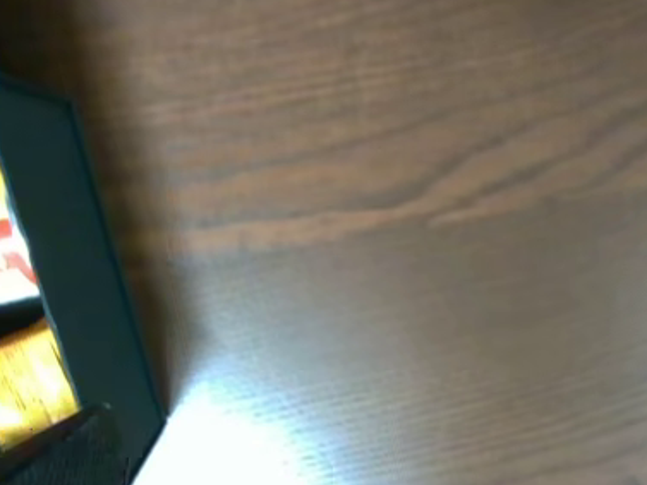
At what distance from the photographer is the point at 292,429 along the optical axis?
1.049 feet

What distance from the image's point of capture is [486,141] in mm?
306

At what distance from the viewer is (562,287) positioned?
31.7cm

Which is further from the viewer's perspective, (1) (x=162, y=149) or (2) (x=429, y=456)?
(2) (x=429, y=456)

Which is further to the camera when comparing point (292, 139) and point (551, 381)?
point (551, 381)

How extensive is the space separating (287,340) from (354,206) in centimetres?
8.3

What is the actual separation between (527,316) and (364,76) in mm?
167

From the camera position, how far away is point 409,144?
1.000ft

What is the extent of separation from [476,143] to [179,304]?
0.607 ft

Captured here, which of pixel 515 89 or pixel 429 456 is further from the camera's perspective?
pixel 429 456

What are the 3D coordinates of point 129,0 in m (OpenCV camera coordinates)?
(-0.097, -0.122, 0.291)

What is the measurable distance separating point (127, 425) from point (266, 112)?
0.169 metres

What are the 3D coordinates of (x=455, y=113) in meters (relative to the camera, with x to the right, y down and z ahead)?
(0.074, -0.072, 0.304)

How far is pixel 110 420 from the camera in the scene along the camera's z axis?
0.319 feet

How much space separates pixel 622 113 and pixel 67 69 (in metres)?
0.302

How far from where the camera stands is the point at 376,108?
302 millimetres

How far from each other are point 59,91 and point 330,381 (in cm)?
20.6

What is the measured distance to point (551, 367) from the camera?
32.3cm

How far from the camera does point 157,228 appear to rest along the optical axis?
0.304m

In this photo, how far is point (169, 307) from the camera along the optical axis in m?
0.309

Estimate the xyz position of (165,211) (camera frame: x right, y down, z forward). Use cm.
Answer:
(-8.2, -1.6, 30.4)
